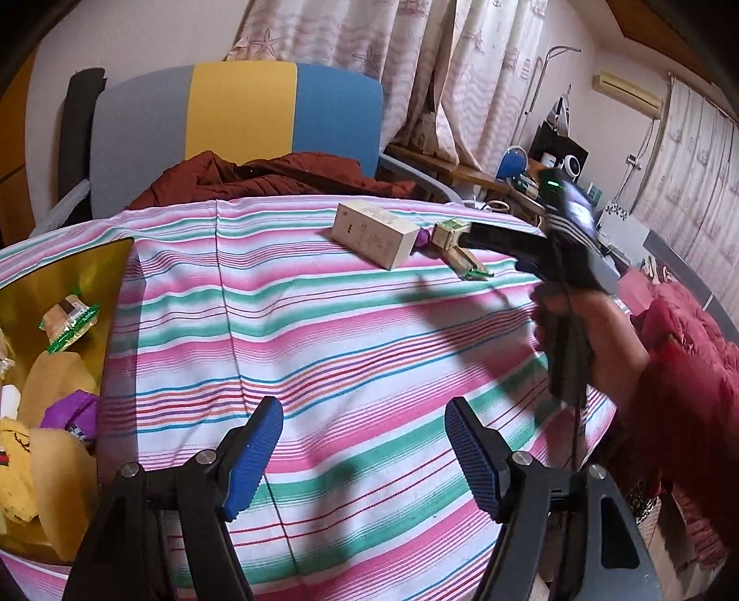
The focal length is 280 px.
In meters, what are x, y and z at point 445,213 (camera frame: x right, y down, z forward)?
(0.180, -0.240, 0.573)

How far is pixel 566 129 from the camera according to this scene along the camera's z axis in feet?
4.069

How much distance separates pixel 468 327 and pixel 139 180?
1037mm

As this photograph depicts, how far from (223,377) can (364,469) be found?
0.115m

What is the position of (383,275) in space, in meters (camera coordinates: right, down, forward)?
(0.024, -0.055, 0.326)

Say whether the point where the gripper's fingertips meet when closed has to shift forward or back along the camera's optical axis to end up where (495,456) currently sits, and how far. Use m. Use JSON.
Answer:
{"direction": "back", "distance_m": 0.056}

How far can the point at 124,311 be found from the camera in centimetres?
15.9

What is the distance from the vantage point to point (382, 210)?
35.1cm

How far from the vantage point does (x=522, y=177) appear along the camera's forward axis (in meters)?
1.609

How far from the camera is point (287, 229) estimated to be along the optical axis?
0.362 meters

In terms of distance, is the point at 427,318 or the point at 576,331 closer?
the point at 576,331

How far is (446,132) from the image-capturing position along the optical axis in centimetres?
109.3

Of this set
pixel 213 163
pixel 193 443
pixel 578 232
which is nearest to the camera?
pixel 193 443

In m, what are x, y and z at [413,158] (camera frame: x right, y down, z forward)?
(0.234, -0.766, 1.149)

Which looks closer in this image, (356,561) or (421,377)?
(356,561)

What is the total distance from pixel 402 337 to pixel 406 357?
0.084ft

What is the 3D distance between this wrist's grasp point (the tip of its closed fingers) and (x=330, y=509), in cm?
7.5

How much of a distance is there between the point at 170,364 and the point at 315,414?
118 mm

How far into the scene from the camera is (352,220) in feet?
1.103

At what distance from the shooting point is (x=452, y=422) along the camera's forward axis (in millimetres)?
106

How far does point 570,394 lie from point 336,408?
19.0 cm

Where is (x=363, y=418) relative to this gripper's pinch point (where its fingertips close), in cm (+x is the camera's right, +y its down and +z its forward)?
(0.1, 3.0, 5.7)

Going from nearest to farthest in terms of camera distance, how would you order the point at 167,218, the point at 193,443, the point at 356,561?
the point at 356,561
the point at 193,443
the point at 167,218

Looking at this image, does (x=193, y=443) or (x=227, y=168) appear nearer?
(x=193, y=443)

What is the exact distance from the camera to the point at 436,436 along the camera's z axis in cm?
18.6

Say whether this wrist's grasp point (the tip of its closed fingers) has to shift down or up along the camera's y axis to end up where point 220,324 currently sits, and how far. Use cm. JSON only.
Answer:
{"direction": "up", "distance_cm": 3.4}

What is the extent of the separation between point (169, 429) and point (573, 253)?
0.310m
